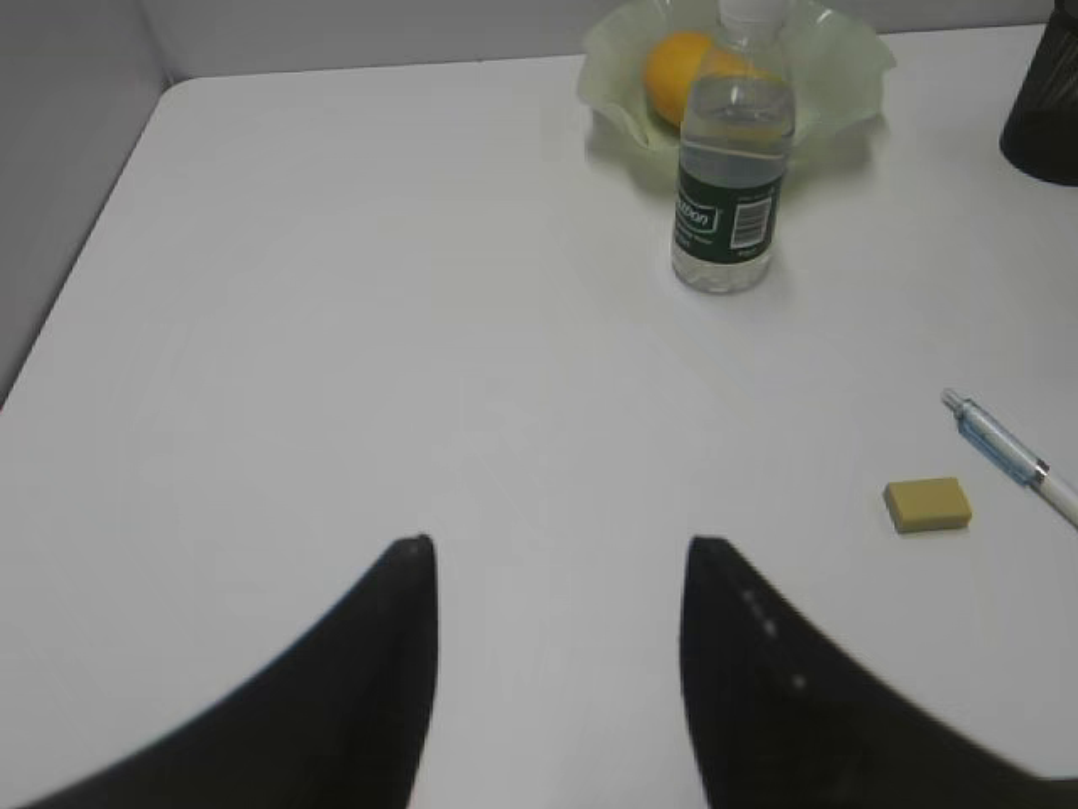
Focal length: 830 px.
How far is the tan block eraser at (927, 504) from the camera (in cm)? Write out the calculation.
Real size ≈ 2.4 cm
Edges: (925, 478), (930, 532)
Size in the image = √((930 - 925)² + (532 - 478)²) = 54 px
Distance from the camera = focal length × real size / size in the image = 830 × 2.4 / 54 = 36.9 cm
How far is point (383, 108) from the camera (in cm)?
64.6
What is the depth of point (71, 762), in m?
0.336
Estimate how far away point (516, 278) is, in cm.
51.2
